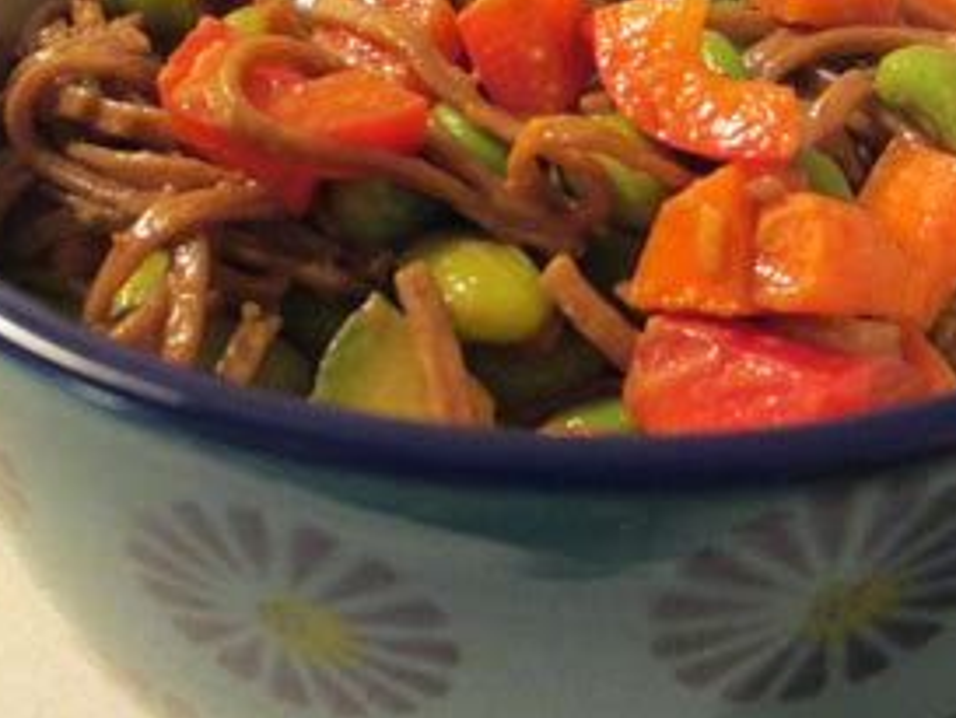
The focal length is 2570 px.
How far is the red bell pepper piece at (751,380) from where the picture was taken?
approx. 22.3cm

